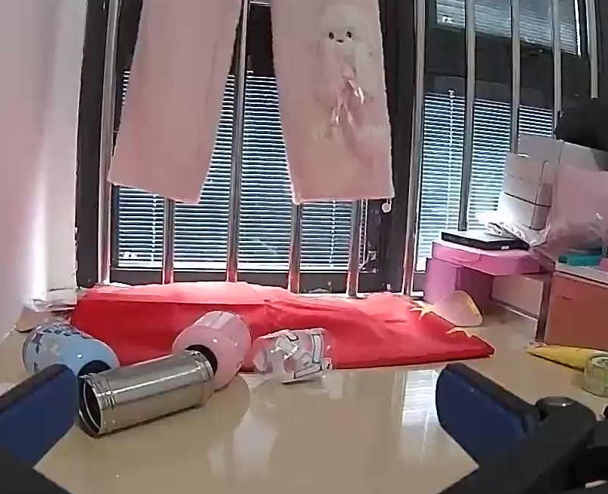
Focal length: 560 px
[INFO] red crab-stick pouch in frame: False
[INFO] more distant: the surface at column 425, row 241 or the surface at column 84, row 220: The surface at column 425, row 241
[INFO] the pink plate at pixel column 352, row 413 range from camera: Not in frame
